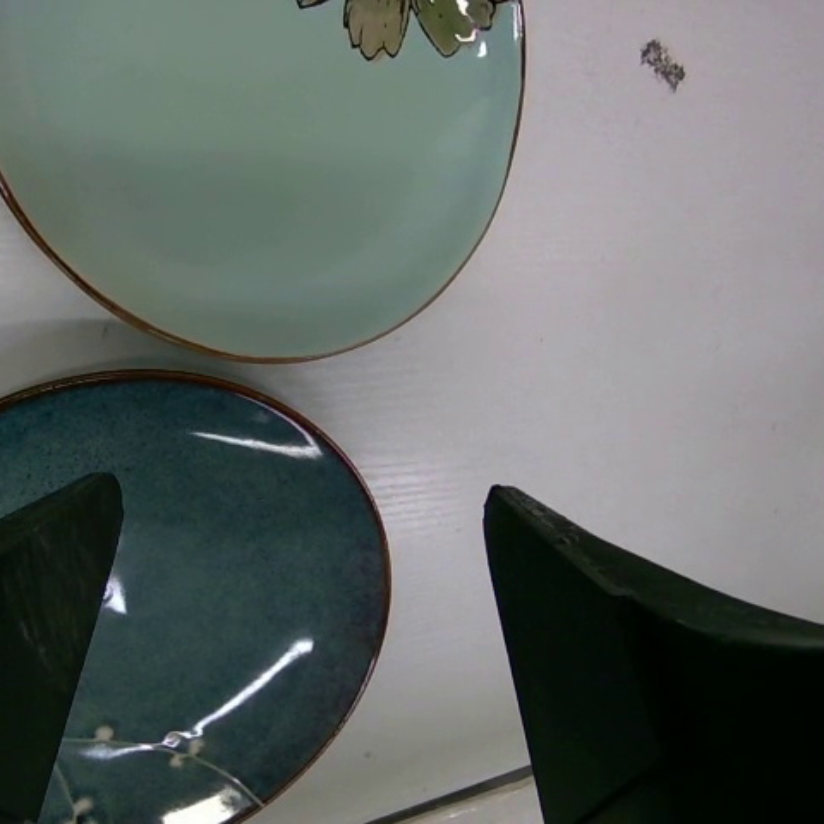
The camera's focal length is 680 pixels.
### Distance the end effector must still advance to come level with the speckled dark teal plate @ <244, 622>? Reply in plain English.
About 0.033 m.

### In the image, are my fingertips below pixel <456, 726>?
No.

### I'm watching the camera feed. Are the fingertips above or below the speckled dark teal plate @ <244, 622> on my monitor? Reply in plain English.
In the picture, the fingertips are above the speckled dark teal plate @ <244, 622>.

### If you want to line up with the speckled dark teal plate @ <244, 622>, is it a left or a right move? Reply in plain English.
From what I can see, left.

